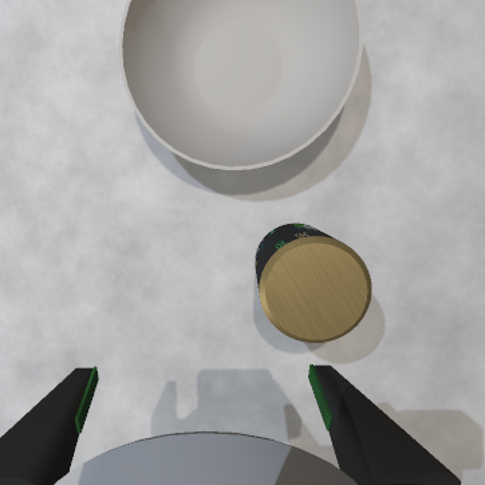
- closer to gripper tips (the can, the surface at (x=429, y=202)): can
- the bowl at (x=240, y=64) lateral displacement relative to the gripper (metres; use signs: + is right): 0.04
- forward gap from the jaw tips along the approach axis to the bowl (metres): 0.27
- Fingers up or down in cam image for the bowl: up
